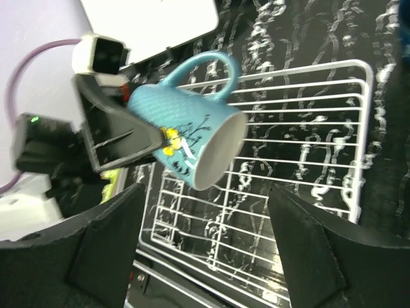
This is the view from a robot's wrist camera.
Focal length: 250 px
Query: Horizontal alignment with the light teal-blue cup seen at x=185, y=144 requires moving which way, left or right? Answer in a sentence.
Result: From the hand's current position, the light teal-blue cup seen at x=185, y=144 is to the left.
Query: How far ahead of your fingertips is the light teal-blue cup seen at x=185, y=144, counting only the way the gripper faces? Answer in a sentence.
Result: Along where the gripper points, the separation between its tips and the light teal-blue cup seen at x=185, y=144 is 0.057m.
